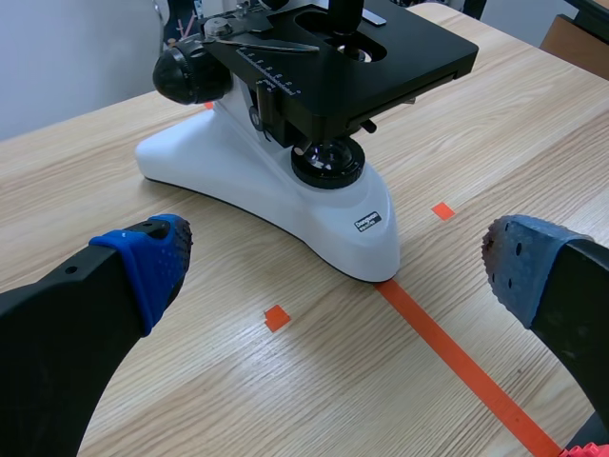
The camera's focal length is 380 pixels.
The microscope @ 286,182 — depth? Depth: 330 millimetres.
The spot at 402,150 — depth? Depth: 466 millimetres.
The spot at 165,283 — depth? Depth: 102 millimetres.
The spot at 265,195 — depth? Depth: 344 millimetres.
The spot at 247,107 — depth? Depth: 314 millimetres.
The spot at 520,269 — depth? Depth: 97 millimetres.
